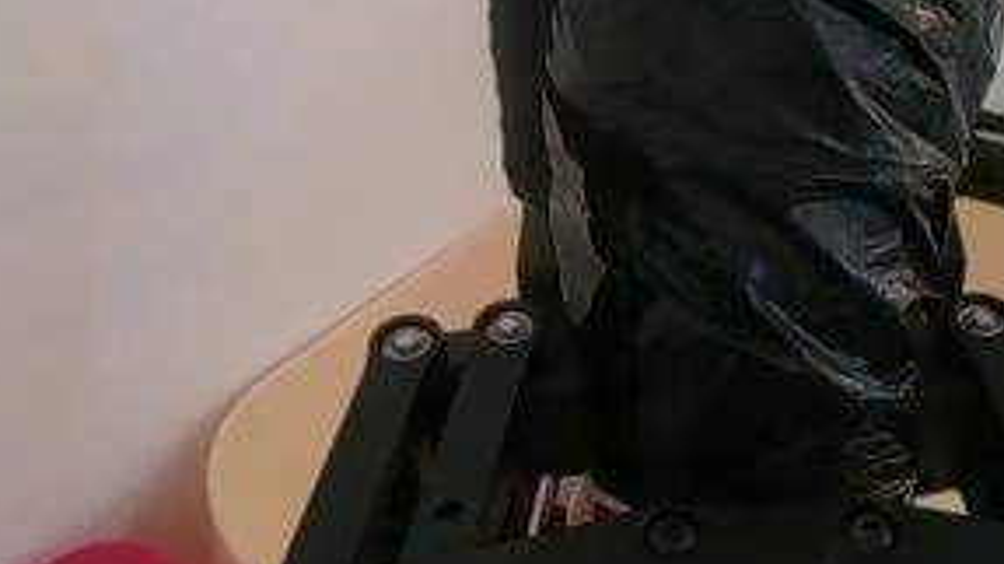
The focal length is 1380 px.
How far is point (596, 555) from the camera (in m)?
0.12
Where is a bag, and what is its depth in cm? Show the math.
Location: (788, 12)
Opposite edges: (553, 43), (997, 59)
Apparent size = √((997 - 553)² + (59 - 43)²) = 444 px
Real size ≈ 4.6 cm
Distance = focal length · real size / apparent size = 1380 · 4.6 / 444 = 14.3 cm
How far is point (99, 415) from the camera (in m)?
0.30
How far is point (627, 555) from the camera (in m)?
0.12
